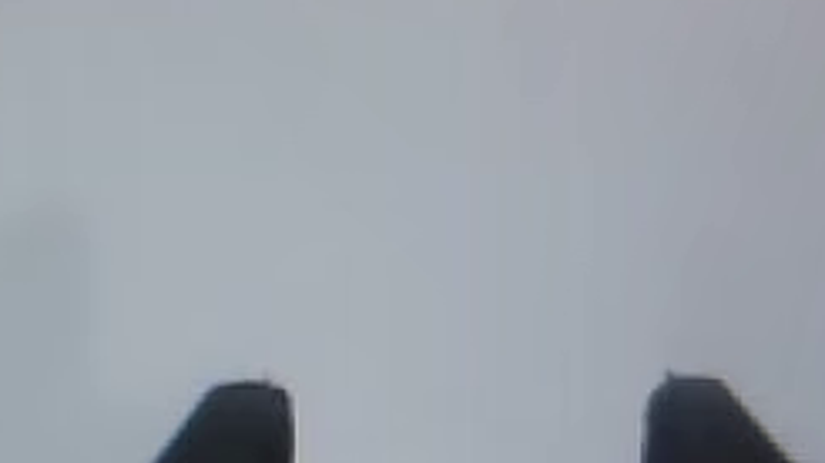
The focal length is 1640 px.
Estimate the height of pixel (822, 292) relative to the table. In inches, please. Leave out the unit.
0.0
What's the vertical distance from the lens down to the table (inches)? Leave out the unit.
12.4
